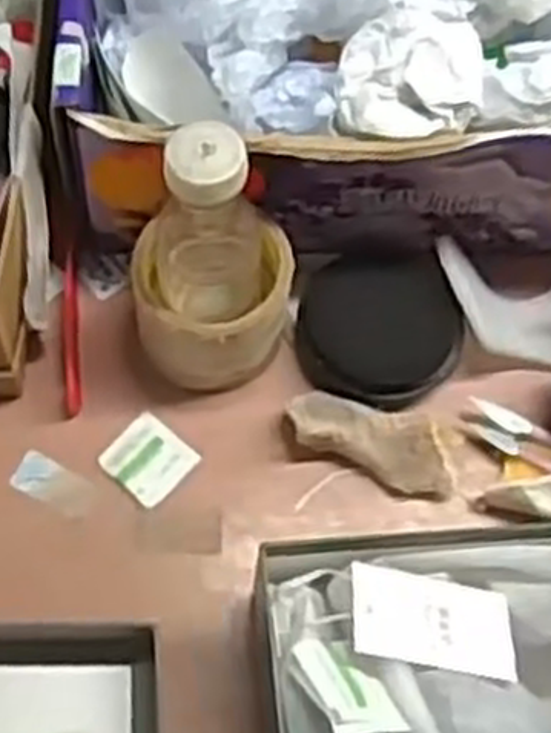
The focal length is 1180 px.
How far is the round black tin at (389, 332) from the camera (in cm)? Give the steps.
Endpoints: (293, 332), (465, 332)
Actual span: about 9.9 cm
Span in the image = 465 - 293 = 172 px
Depth = focal length * actual span / span in the image = 1180 * 9.9 / 172 = 67.9 cm
